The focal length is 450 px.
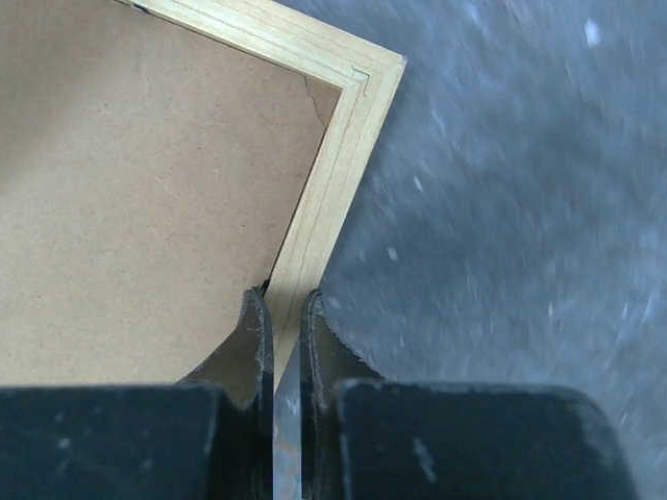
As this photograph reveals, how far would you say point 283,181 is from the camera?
0.148 meters

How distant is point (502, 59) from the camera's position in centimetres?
15.1

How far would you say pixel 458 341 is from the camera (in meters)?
0.173

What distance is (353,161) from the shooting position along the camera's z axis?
0.146 metres

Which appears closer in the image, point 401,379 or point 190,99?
point 190,99

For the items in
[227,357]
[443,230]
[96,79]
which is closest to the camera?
[227,357]

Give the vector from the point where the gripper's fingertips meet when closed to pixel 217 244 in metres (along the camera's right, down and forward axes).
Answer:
(-0.025, -0.019, 0.001)

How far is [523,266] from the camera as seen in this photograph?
169 mm

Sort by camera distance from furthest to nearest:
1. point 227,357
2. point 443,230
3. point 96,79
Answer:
point 443,230 > point 96,79 > point 227,357

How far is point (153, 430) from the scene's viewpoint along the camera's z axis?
31mm

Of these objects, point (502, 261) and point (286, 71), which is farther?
point (502, 261)

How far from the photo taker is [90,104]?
137 millimetres

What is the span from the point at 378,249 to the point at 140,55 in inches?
3.97

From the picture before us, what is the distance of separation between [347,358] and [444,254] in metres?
0.085

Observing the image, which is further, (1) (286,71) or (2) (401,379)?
(2) (401,379)

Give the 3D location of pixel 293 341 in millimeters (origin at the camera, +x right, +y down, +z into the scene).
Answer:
(-9, 20, 99)

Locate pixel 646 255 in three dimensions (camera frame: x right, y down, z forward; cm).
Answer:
(11.3, 0.2, 17.2)

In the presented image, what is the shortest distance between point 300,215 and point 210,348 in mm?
58

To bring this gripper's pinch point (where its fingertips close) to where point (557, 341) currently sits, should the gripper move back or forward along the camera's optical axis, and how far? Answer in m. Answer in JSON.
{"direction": "forward", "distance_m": 0.028}

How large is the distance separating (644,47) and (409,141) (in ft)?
0.268

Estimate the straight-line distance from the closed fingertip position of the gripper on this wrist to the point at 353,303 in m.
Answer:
0.027

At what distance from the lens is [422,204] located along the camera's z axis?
0.159 metres

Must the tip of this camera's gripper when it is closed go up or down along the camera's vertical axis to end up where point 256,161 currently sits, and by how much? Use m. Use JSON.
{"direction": "up", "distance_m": 0.046}

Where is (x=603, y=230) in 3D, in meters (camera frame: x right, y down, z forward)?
(0.096, -0.007, 0.169)

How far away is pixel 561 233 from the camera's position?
167mm

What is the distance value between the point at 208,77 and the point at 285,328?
0.278 ft

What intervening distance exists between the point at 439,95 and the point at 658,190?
86mm
